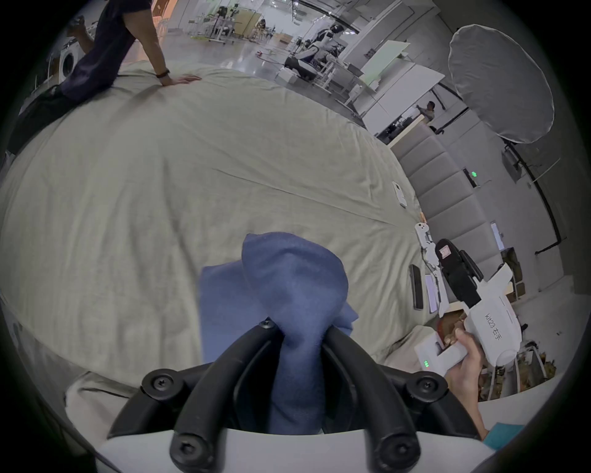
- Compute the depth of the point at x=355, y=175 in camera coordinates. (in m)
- Approx. 0.583 meters
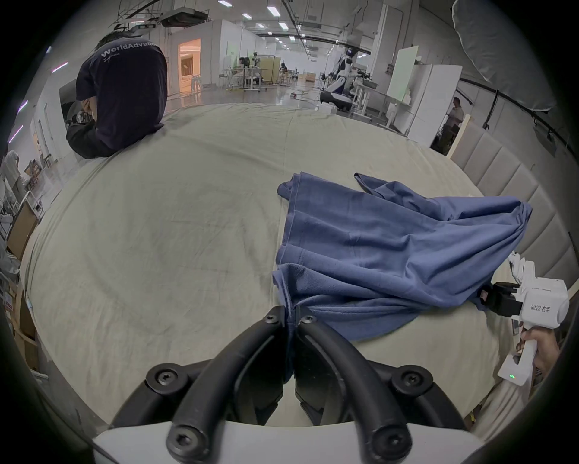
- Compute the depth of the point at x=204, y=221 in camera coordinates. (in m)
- Approx. 0.219 meters
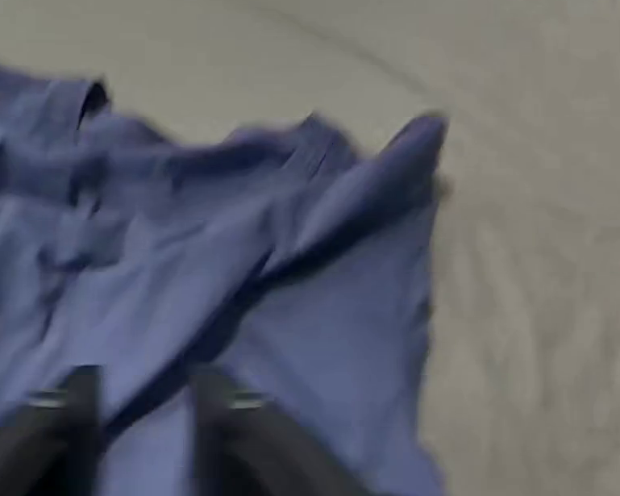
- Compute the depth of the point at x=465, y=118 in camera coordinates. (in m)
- Approx. 0.379 meters
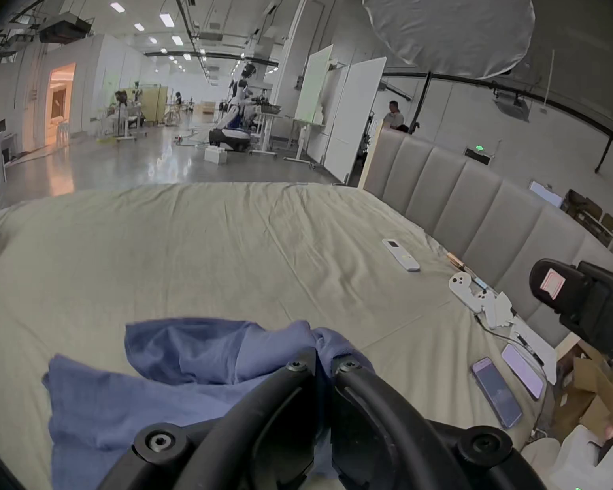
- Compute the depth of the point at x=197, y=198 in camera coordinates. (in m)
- Approx. 0.675 meters
